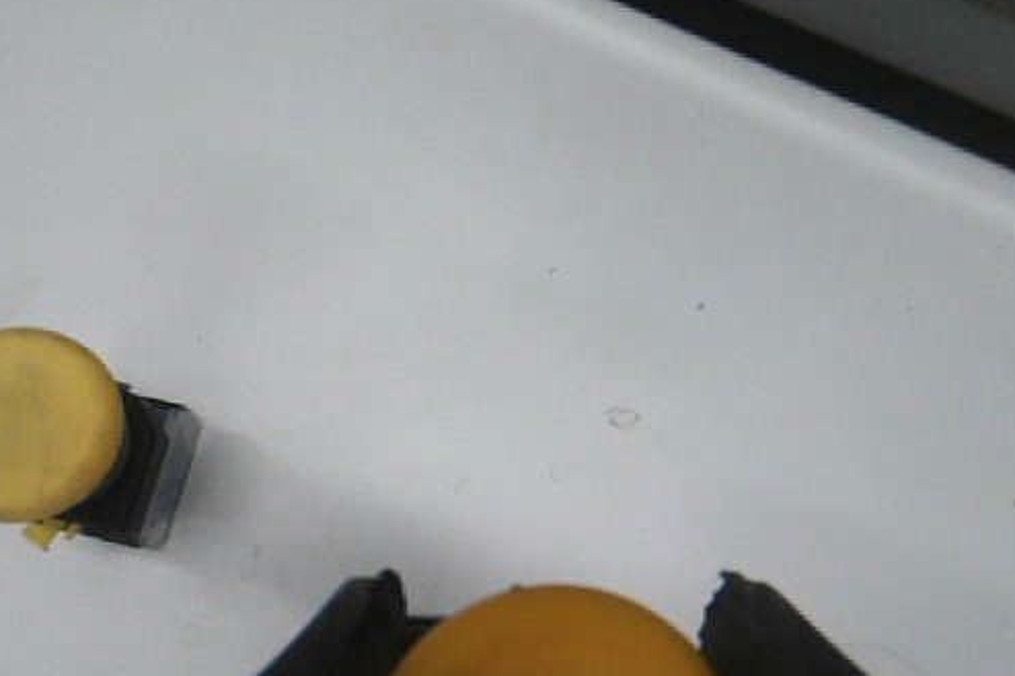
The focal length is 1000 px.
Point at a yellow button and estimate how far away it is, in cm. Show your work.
Location: (21, 411)
Endpoints: (18, 327), (18, 520)
Size in the image = 520 − 327 = 193 px
Physical size ≈ 3.8 cm
Distance = focal length × physical size ÷ size in the image = 1000 × 3.8 ÷ 193 = 19.7 cm
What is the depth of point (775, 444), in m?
0.289
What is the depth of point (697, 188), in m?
0.303
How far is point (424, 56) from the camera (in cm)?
30.2
